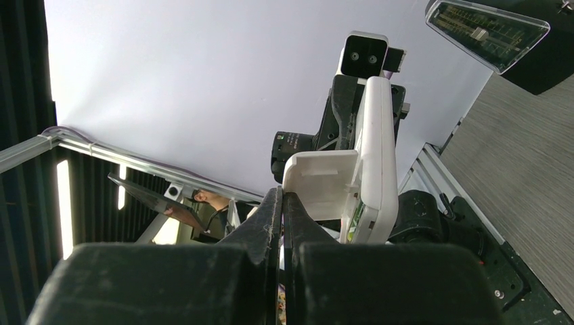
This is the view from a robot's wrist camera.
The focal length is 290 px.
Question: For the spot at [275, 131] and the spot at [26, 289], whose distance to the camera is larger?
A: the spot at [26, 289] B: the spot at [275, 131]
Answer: A

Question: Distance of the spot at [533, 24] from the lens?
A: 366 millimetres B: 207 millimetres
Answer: A

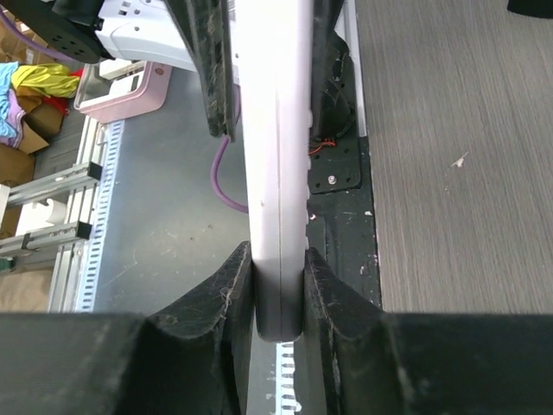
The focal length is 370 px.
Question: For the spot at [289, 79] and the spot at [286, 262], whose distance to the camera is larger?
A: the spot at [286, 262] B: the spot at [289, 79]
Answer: A

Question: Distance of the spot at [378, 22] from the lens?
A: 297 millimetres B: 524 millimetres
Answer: B

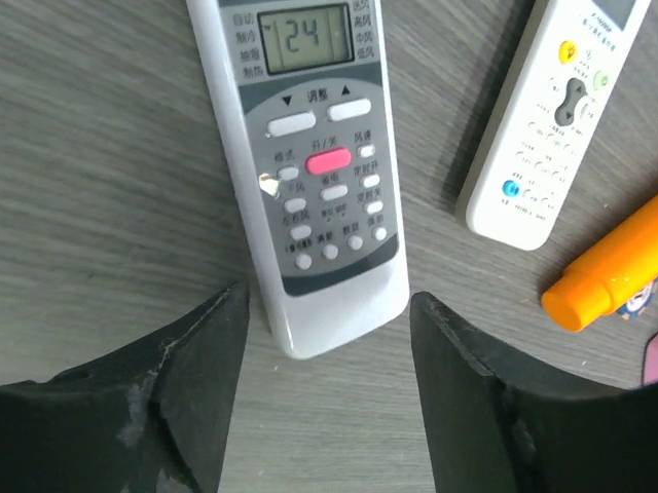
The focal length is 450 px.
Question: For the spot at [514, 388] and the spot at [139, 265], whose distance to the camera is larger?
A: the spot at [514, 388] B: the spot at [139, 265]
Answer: B

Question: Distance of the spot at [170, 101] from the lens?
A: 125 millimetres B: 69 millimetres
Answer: A

